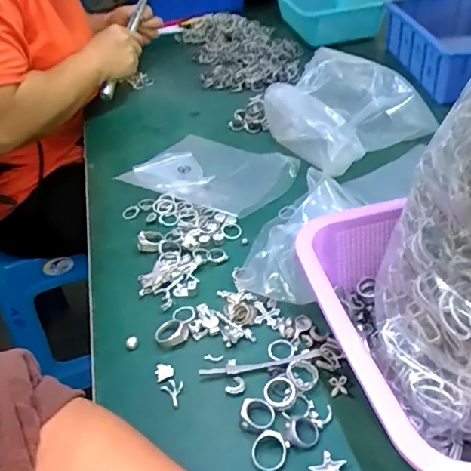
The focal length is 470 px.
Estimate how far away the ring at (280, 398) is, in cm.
34.9
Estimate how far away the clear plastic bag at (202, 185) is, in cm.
59.7
